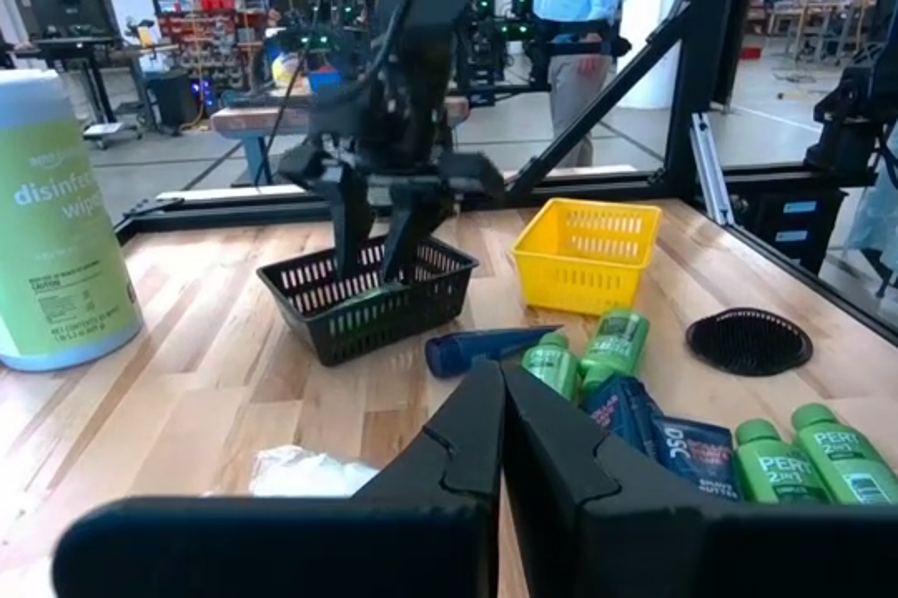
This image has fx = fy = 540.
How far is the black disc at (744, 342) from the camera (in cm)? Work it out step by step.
Real size ≈ 9.2 cm
Edges: (687, 342), (810, 342)
Size in the image = 810 - 687 = 123 px
Depth = focal length · real size / size in the image = 540 · 9.2 / 123 = 40.4 cm
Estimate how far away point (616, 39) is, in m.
1.634
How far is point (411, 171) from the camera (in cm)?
39.8
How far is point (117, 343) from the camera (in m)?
0.444
